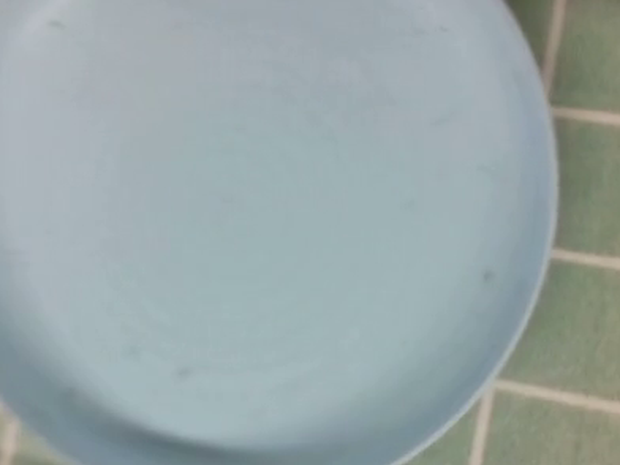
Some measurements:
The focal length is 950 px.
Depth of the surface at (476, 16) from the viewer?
31.3 centimetres
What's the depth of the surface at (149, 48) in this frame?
33.0 centimetres
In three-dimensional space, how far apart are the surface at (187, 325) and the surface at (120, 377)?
3.0 centimetres
